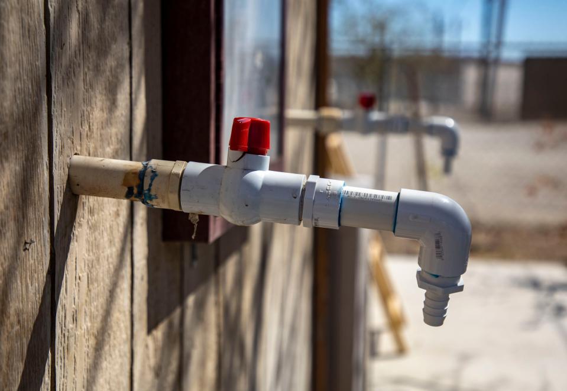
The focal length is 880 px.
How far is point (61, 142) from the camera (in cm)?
59.4
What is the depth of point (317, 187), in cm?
61.9
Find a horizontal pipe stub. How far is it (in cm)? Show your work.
Pixel: (128, 180)
Opposite edges: (68, 173), (178, 186)
Size in pixels = sqrt((178 - 68)^2 + (186 - 173)^2) = 111 px
Real size: about 7.8 cm
Depth = focal length * real size / size in pixels = 880 * 7.8 / 111 = 61.8 cm
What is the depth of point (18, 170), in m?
0.551
